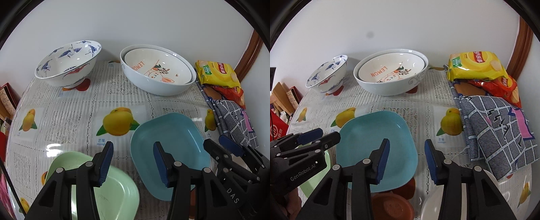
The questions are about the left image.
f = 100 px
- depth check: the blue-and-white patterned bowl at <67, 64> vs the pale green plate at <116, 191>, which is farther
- The blue-and-white patterned bowl is the more distant one.
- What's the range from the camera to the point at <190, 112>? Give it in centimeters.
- Depth: 22.8 cm.
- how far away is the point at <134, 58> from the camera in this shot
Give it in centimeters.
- It's about 26.0 cm away.
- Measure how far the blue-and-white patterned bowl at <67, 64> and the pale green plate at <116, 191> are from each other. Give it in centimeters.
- Around 34.2 cm.
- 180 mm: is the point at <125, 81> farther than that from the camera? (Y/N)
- Y
